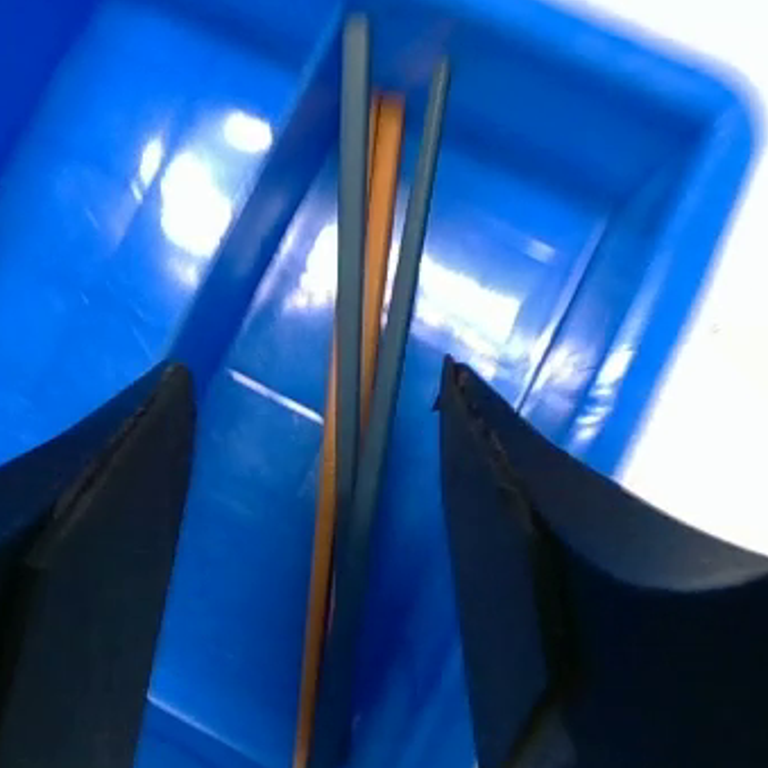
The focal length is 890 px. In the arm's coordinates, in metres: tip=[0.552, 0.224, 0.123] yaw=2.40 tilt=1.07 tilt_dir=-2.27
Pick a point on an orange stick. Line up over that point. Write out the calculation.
Orange stick: at (388, 112)
Where the gripper would land: (345, 404)
Offset right in the picture ≈ 0.010 m
Offset up in the picture ≈ 0.080 m
Picture right, in the arm's axes = (cos(yaw), sin(yaw)) = (cos(2.40), sin(2.40)) = (-0.737, 0.675)
Picture up, in the arm's axes = (-sin(yaw), cos(yaw)) = (-0.675, -0.737)
Move = offset right · picture right + offset up · picture up = 0.010 · (-0.737, 0.675) + 0.080 · (-0.675, -0.737) = (-0.061, -0.052) m
Goal = tip + move = (0.552, 0.224) + (-0.061, -0.052) = (0.491, 0.172) m
Distance to move = √((-0.061)² + (-0.052)²) = 0.080 m
Lined up already (within 0.02 m)? 0.080 ≥ 0.02, so no
